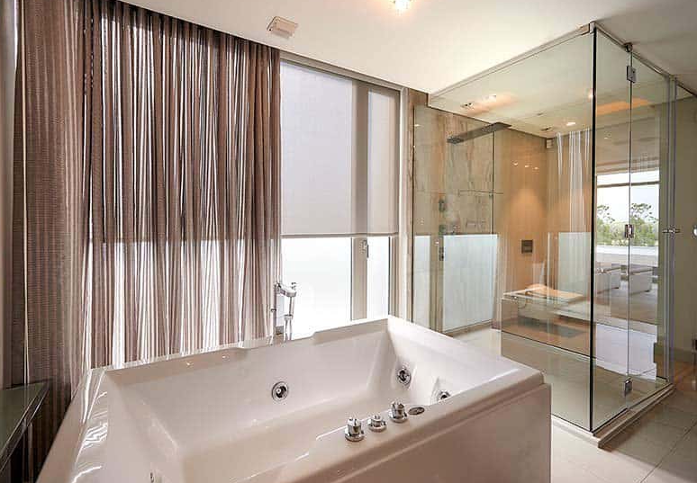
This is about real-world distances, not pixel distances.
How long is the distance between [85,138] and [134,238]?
598mm

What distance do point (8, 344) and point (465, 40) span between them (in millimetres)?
2791

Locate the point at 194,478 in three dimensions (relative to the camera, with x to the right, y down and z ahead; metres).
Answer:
(-0.69, 1.05, 1.60)

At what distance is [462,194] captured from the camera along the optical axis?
10.0ft

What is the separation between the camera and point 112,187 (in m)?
2.00

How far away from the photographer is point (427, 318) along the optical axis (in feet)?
11.1

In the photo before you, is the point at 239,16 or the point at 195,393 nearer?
the point at 195,393

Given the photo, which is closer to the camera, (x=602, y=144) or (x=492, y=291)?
(x=602, y=144)

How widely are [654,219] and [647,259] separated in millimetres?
319

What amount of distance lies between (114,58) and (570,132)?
9.17 feet

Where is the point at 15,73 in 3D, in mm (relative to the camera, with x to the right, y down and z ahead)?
(-1230, -623, 1307)

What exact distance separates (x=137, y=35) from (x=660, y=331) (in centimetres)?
422

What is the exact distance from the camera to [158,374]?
1.63 m

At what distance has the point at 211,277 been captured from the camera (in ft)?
7.64

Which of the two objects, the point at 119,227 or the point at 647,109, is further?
the point at 647,109

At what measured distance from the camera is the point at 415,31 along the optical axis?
87.2 inches

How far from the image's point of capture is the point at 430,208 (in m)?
3.30

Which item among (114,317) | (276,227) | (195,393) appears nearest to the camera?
(195,393)

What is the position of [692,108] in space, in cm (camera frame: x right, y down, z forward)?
(308, -120, 322)

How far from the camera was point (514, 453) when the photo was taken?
1.41m

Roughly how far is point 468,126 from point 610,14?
1121 millimetres

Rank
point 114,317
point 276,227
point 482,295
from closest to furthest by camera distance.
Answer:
point 114,317, point 276,227, point 482,295

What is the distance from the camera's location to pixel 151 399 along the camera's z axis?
63.5 inches
